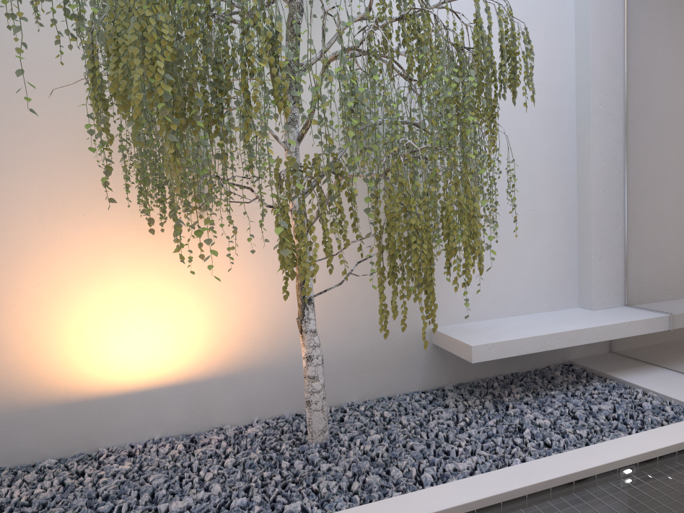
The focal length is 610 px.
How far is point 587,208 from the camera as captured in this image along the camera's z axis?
4053mm

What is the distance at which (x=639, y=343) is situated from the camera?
156 inches

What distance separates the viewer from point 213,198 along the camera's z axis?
98.2 inches

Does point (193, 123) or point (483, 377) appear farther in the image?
point (483, 377)

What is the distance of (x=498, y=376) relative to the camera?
4.07 m

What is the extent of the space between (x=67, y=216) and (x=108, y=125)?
112 centimetres

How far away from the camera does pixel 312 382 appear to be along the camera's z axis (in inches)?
129

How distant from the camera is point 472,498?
7.59 ft

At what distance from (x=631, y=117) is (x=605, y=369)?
5.80 feet

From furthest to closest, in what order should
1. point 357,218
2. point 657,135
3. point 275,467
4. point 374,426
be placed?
point 657,135 > point 374,426 > point 275,467 > point 357,218

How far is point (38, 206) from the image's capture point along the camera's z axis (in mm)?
3568

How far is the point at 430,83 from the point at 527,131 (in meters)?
1.87

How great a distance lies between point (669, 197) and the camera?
3.59 m

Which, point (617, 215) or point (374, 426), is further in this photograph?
point (617, 215)

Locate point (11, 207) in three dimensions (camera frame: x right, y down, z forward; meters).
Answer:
(-1.54, -0.22, 3.55)

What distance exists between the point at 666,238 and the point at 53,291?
137 inches

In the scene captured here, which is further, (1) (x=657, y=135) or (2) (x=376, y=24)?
(1) (x=657, y=135)

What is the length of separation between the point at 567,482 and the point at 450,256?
43.6 inches

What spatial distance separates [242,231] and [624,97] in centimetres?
266

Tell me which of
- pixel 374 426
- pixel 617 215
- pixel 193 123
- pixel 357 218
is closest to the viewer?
pixel 193 123

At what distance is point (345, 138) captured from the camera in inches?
101

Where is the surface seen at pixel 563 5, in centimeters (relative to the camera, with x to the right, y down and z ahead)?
(146, -174, 409)

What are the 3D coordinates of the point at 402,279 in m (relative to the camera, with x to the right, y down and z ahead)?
(0.23, 0.09, 2.43)
